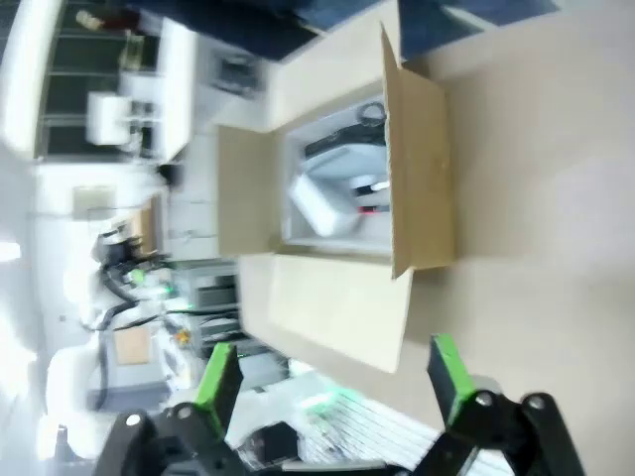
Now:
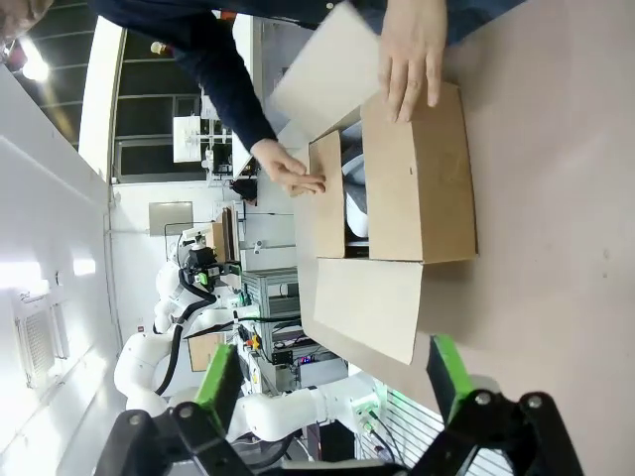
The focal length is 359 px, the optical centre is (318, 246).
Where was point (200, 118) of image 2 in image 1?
[132, 99]
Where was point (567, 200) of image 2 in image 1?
[557, 215]
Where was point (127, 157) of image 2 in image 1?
[54, 136]
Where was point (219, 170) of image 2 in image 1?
[146, 154]
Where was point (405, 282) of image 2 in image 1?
[388, 286]
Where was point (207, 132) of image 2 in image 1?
[137, 114]
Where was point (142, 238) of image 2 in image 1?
[65, 222]
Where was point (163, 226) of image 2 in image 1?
[86, 210]
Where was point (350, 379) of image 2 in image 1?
[298, 379]
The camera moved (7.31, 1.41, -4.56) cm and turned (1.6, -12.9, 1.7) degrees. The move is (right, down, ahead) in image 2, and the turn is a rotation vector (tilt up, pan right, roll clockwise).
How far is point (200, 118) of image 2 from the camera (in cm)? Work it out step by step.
In image 1: (132, 99)
Lens distortion: too large to triangulate
Depth by eye ≈ 435.1 cm
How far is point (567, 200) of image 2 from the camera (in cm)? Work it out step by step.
In image 1: (557, 215)
Lens distortion: too large to triangulate
Depth by eye ≈ 32.5 cm
